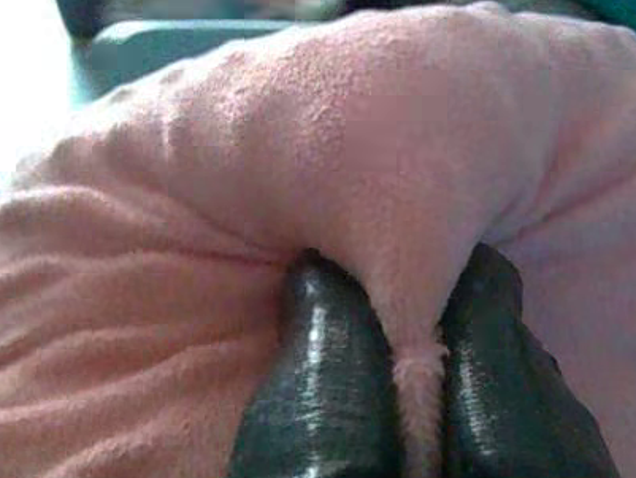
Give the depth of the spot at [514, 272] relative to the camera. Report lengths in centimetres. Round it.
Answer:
It's roughly 8 centimetres from the lens.
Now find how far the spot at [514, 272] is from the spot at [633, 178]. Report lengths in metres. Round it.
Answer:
Around 0.05 metres.
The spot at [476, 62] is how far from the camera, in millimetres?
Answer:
Somewhere near 92 millimetres.
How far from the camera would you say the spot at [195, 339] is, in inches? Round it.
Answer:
I'd say 4 inches.
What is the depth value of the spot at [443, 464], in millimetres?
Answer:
It's about 62 millimetres away.
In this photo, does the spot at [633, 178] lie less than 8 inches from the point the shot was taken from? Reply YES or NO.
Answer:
YES
